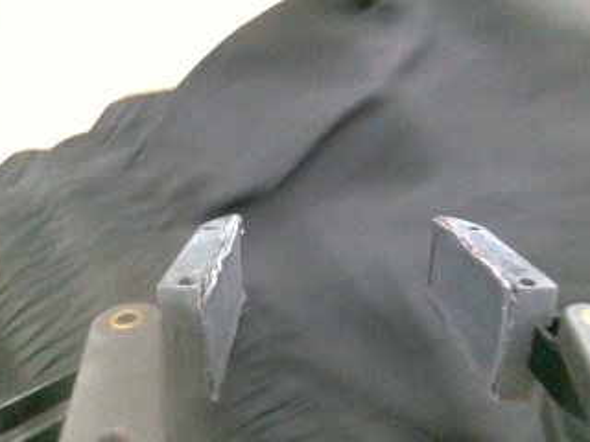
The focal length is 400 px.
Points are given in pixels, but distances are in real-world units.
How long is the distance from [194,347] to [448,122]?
197mm

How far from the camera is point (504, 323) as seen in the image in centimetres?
6.9

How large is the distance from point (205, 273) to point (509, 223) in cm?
17.6

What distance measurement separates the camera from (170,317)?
67 mm

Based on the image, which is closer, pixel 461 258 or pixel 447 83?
pixel 461 258

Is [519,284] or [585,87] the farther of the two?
[585,87]

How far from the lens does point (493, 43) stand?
23.0 cm

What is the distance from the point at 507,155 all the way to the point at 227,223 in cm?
17.4

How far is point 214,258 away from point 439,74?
0.203 meters

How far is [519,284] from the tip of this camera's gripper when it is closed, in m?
0.053

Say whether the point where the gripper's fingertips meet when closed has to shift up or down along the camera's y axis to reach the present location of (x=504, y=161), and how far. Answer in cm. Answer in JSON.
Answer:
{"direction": "up", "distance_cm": 3.8}

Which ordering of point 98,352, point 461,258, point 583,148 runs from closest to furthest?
1. point 98,352
2. point 461,258
3. point 583,148

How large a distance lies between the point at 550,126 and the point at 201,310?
0.222 m

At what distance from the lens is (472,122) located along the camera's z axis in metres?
0.218

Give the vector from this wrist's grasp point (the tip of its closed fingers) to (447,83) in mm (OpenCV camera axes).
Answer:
(76, -85, 115)

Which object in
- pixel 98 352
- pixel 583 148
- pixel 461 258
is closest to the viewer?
pixel 98 352

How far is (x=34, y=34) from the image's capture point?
25.4 centimetres

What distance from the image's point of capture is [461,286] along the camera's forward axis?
0.085m

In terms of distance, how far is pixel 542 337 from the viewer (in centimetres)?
6.6

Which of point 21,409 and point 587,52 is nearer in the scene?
point 21,409

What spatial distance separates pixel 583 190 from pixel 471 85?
81 mm

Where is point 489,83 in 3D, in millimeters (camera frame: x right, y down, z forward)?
(111, -78, 225)

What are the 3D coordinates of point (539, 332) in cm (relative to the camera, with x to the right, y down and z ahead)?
(4.2, 1.9, 6.7)

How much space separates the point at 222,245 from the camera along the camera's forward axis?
8.4cm

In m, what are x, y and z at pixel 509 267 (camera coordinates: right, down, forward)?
(0.040, 0.009, 0.074)

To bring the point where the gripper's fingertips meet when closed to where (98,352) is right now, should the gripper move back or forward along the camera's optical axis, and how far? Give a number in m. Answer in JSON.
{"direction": "back", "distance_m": 0.052}

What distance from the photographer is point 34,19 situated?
0.844ft
